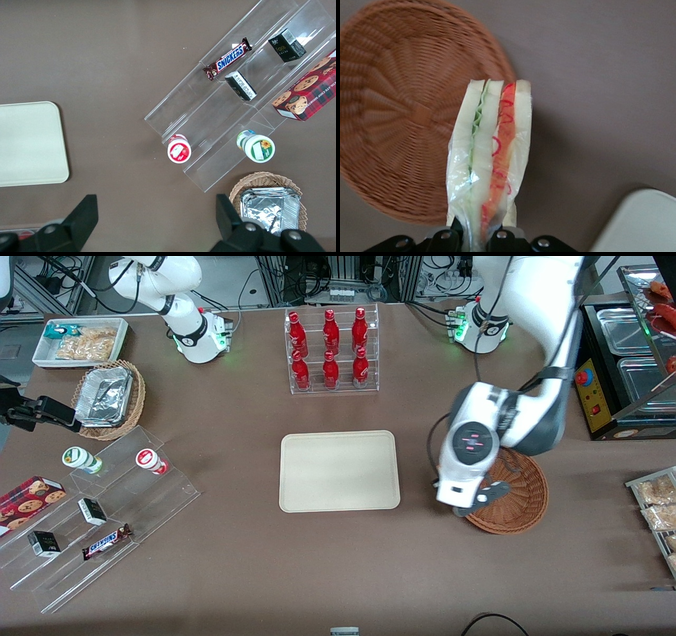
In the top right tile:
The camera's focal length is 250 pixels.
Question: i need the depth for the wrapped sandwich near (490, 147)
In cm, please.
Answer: 15.5 cm

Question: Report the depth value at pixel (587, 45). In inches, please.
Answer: 12.2 in

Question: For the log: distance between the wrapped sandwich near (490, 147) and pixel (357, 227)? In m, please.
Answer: 0.410 m

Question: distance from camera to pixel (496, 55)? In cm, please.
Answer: 27.8 cm

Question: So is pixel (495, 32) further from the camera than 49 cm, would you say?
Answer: No

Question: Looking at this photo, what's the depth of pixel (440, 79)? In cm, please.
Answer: 34.0 cm

